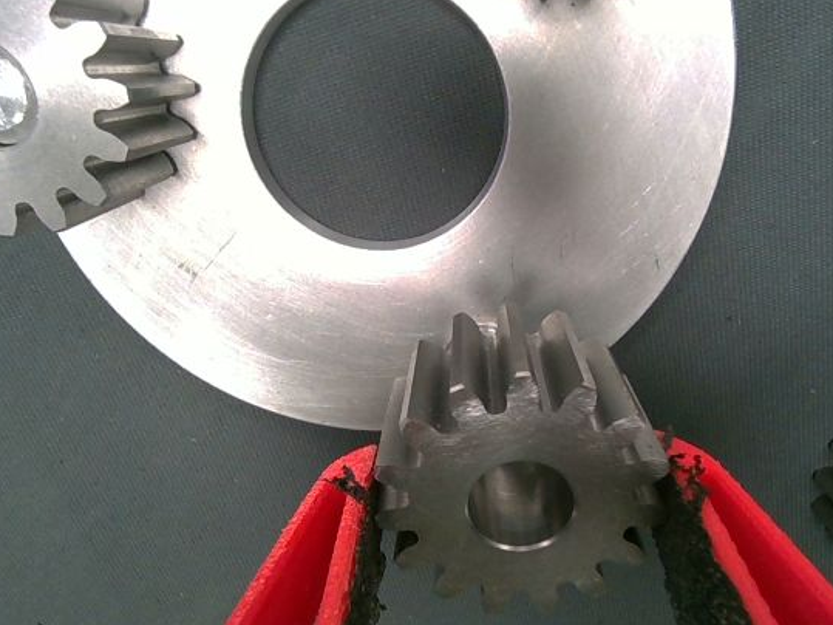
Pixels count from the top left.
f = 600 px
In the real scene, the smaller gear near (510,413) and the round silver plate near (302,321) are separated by 0.07 metres, point to point.
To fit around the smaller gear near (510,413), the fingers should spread 0.04 metres.
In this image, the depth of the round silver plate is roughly 0.13 metres.
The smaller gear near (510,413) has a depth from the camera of 0.08 metres.
